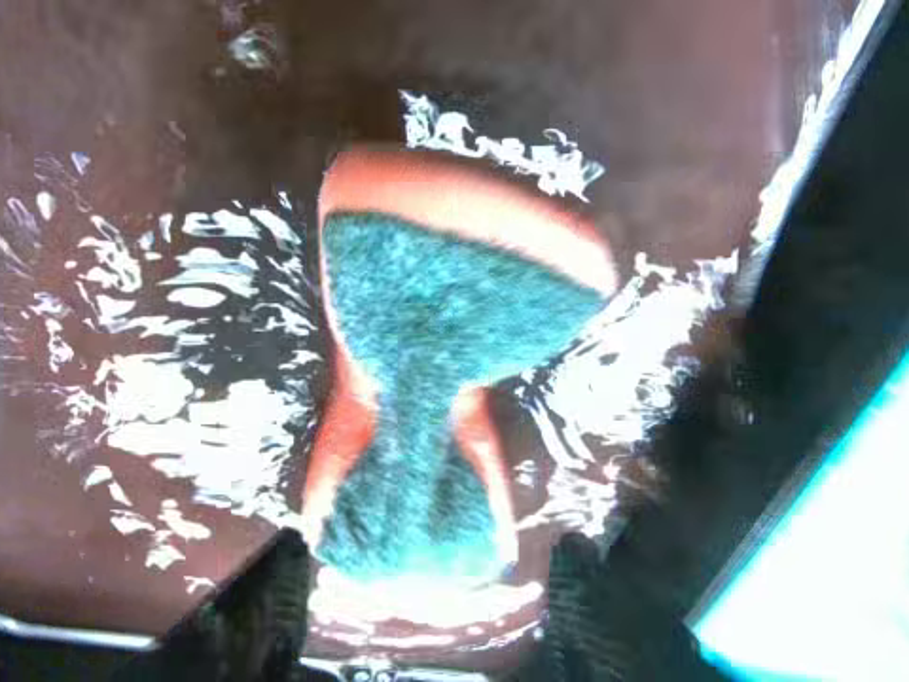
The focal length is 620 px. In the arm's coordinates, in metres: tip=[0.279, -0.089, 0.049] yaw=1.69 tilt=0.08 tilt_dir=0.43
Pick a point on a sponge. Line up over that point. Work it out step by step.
Sponge: pixel (428, 360)
Spot straight below the gripper: (421, 461)
Error right in the picture ≈ 0.001 m
Error up in the picture ≈ 0.024 m
Picture right, in the arm's axes = (cos(yaw), sin(yaw)) = (cos(1.69), sin(1.69)) = (-0.119, 0.993)
Picture up, in the arm's axes = (-sin(yaw), cos(yaw)) = (-0.993, -0.119)
Move = error right × picture right + error up × picture up = 0.001 × (-0.119, 0.993) + 0.024 × (-0.993, -0.119) = (-0.024, -0.002) m
Target = tip + move = (0.279, -0.089) + (-0.024, -0.002) = (0.255, -0.091) m
Length of the move = √((-0.024)² + (-0.002)²) = 0.024 m
Lined up already (within 0.02 m)? 0.024 ≥ 0.02, so no
